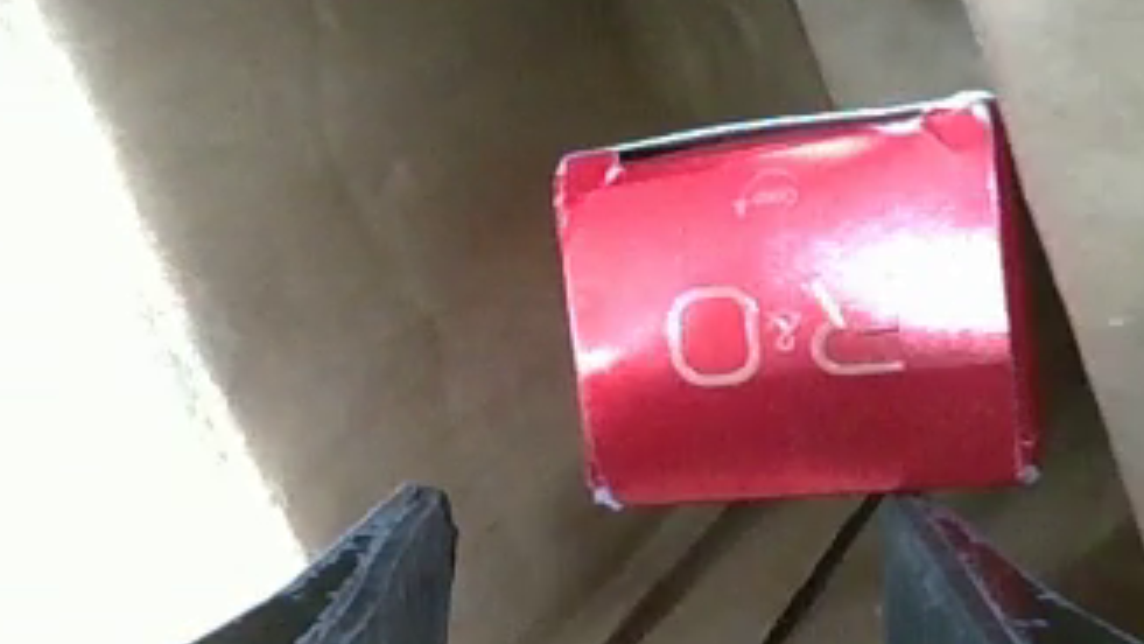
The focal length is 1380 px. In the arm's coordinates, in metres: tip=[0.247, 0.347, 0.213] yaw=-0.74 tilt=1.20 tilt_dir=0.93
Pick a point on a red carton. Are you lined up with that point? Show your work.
Red carton: at (795, 288)
Going straight down, the gripper lands at: (672, 532)
Error right in the image ≈ 0.016 m
Error up in the image ≈ 0.021 m
Image right, in the arm's axes = (cos(yaw), sin(yaw)) = (cos(-0.74), sin(-0.74)) = (0.738, -0.674)
Image up, in the arm's axes = (-sin(yaw), cos(yaw)) = (0.674, 0.738)
Move = error right · image right + error up · image up = 0.016 · (0.738, -0.674) + 0.021 · (0.674, 0.738) = (0.026, 0.005) m
Target = tip + move = (0.247, 0.347) + (0.026, 0.005) = (0.273, 0.352) m
Distance to move = √(0.026² + 0.005²) = 0.026 m
Lined up (within 0.02 m)? 0.026 ≥ 0.02, so no
